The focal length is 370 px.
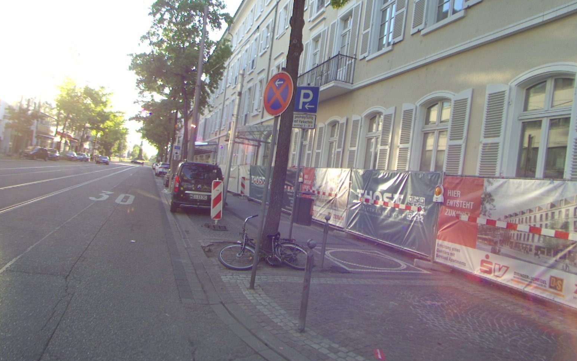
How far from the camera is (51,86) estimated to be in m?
58.3

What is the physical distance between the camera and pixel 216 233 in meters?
9.79

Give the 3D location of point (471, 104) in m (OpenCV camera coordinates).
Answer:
(4.00, -1.60, 8.30)

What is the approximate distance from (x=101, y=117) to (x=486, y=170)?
73.7 metres

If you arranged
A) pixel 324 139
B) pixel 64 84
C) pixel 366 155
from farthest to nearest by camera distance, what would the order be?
pixel 64 84, pixel 324 139, pixel 366 155

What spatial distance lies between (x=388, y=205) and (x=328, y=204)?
2.95 metres

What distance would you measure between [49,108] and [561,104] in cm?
6848

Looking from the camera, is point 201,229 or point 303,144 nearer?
point 201,229

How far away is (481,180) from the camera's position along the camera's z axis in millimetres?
7653

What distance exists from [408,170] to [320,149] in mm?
5466

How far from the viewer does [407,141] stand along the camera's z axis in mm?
10089

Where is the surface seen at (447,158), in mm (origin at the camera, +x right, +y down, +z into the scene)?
(3663, -499, 8726)

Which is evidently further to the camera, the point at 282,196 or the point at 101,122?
the point at 101,122

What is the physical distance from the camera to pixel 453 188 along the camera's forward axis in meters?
7.74

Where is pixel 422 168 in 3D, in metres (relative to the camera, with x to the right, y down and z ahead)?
(3.51, -0.31, 9.88)

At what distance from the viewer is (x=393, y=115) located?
1079 centimetres

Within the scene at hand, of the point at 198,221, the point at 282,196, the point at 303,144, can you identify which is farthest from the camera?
the point at 303,144

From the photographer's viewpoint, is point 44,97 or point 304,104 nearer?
point 304,104

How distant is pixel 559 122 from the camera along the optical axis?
22.4 ft

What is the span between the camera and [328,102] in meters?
14.9

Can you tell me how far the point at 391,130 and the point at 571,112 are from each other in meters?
4.64

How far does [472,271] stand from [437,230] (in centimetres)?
118

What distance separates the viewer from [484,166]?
7801mm
